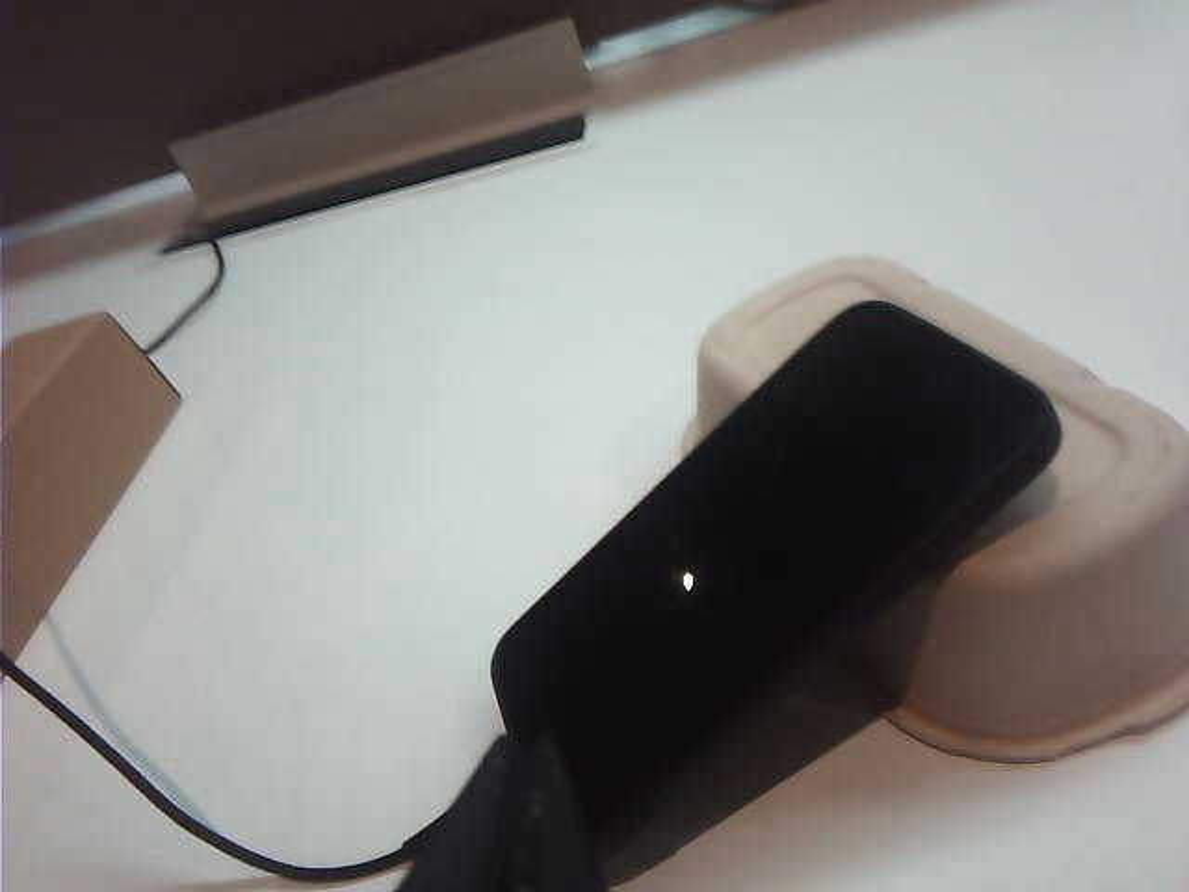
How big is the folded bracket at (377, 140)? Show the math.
Actual size ≈ 37.4 cm
Edges: (196, 199), (589, 72)
Size in the image = √((589 - 196)² + (199 - 72)²) = 413 px
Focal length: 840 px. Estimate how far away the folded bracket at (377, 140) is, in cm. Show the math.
Depth = focal length · actual size / size in the image = 840 · 37.4 / 413 = 76.1 cm
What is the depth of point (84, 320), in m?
0.451
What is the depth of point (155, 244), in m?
0.722
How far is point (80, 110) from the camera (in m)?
0.750
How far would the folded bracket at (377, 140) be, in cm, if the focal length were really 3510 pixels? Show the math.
Depth = focal length · actual size / size in the image = 3510 · 37.4 / 413 = 317.9 cm
